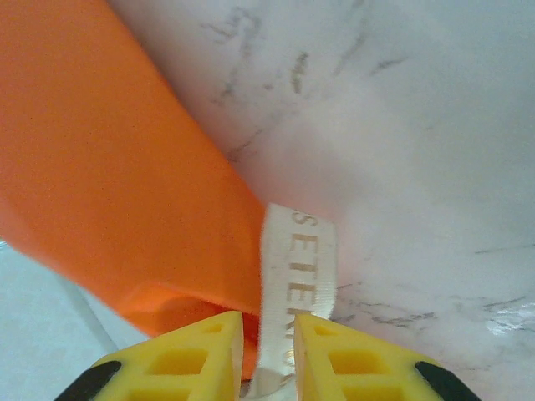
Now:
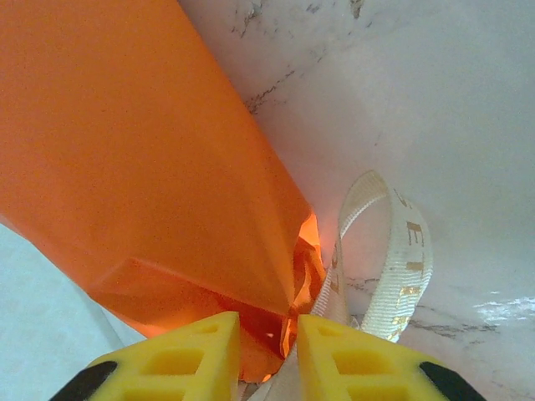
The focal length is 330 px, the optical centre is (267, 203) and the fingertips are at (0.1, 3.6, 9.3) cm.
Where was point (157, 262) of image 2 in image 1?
[165, 282]
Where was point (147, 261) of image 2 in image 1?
[158, 281]
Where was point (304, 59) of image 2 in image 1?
[267, 121]
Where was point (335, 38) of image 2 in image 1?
[286, 107]
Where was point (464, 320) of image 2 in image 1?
[412, 311]
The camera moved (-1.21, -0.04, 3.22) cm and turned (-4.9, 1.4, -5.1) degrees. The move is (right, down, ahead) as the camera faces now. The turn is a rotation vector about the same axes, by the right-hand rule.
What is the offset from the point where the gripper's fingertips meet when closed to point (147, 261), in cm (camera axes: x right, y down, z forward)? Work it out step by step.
Match in image 1: (158, 281)
Lens distortion: small, but the shift is too small to rely on once the turn is undone
Depth by eye ~ 9.6 cm
Right of the camera = (x - centre x) * depth / focal length = (147 - 267) * 9.6 / 330 = -3.5 cm
Down from the camera = (y - centre y) * depth / focal length = (261 - 203) * 9.6 / 330 = 1.7 cm
Offset = (right, down, depth) - fingertips = (-3.5, 1.7, 9.6) - (0.1, 3.6, 9.3) = (-3.6, -1.9, 0.3) cm
If I closed now, would that point be between the fingertips? maybe
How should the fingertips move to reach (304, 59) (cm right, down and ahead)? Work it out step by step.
Match in image 1: (267, 121)
Lens distortion: small
Corrected for the turn = (267, 121) rotated by (4.9, -1.4, 5.1) degrees = (268, 90)
Parallax in x = 268 - 304 = -36 px
Pixels from centre = 268 - 267 = 1 px
Depth = (focal length * move right - pixels from centre * move ahead) / parallax = (330 * (-1.21) - 1 * 3.22) / (-36) = (-399.3 - 3.22) / (-36) = -402.52 / (-36) = 11.2 cm
Right of the camera = (x - centre x) * depth / focal length = (304 - 267) * 11.2 / 330 = 1.3 cm
Down from the camera = (y - centre y) * depth / focal length = (59 - 203) * 11.2 / 330 = -4.9 cm
Offset = (right, down, depth) - fingertips = (1.3, -4.9, 11.2) - (0.1, 3.6, 9.3) = (1.2, -8.5, 1.9) cm
If I closed now, would that point be between the fingertips? no
